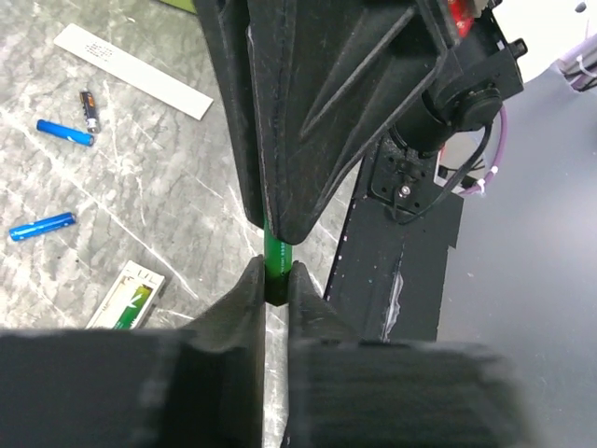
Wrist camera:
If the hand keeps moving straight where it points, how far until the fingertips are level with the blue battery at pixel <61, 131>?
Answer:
Around 17.4 cm forward.
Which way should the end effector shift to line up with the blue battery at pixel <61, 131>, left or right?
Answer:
Should be left.
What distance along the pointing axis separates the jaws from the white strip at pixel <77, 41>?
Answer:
27.3 cm or so.
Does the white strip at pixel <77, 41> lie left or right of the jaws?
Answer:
It's left for the white strip at pixel <77, 41>.
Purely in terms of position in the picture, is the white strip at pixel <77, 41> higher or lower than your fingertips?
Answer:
In the picture, the white strip at pixel <77, 41> appears higher than the fingertips.
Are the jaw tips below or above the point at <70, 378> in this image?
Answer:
In the image, the jaw tips are above the point at <70, 378>.
